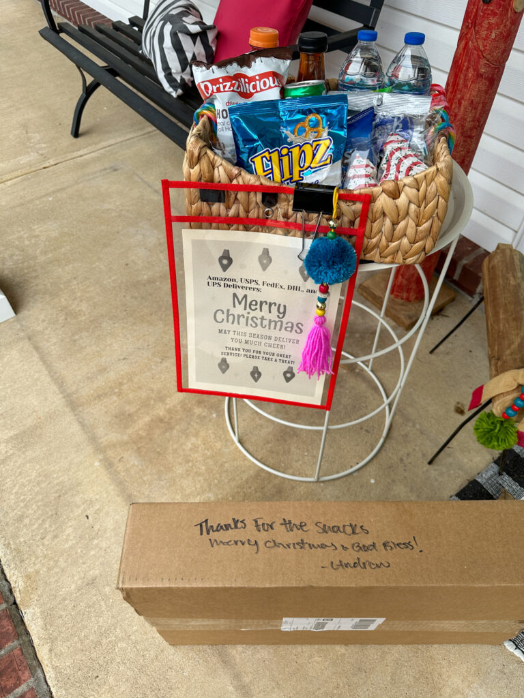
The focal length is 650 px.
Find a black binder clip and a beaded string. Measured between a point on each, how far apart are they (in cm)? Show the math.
Black binder clip: pixel (312, 206), depth ≈ 77.7 cm
Beaded string: pixel (330, 236), depth ≈ 78.2 cm
Difference in the image plane ≈ 4.2 cm
Depth difference = 78.2 - 77.7 = 0.5 cm
Straight-line distance = sqrt(difference in the image plane^2 + depth difference^2) = sqrt(4.2^2 + 0.5^2) = 4.2 cm
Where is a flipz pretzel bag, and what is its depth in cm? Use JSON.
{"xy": [292, 138], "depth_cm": 80.4}
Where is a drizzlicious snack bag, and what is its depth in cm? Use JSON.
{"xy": [241, 86], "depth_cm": 88.9}
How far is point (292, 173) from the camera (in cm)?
81.6
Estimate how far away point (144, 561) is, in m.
0.855
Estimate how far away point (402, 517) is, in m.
0.908
